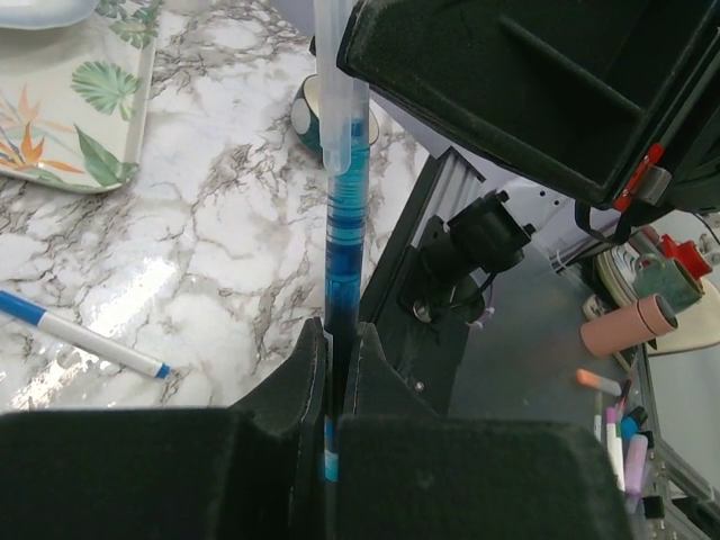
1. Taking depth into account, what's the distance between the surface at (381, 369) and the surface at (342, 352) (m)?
0.019 metres
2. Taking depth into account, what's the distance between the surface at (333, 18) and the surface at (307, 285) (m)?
0.388 metres
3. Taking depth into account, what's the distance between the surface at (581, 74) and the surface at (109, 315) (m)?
0.349 metres
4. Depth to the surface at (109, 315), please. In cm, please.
33.7 centimetres
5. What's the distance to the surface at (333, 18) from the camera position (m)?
0.088 metres
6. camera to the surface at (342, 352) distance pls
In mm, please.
115 millimetres
